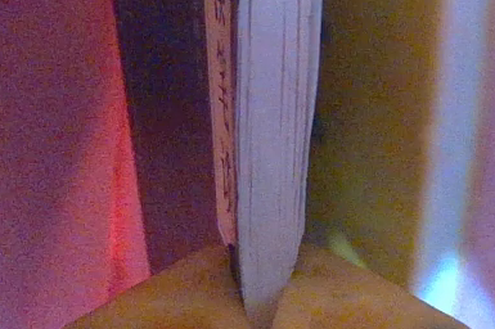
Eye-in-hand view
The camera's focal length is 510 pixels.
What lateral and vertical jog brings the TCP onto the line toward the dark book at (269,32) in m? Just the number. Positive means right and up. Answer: 0.001, 0.050
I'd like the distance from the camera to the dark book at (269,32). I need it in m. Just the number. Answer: 0.064
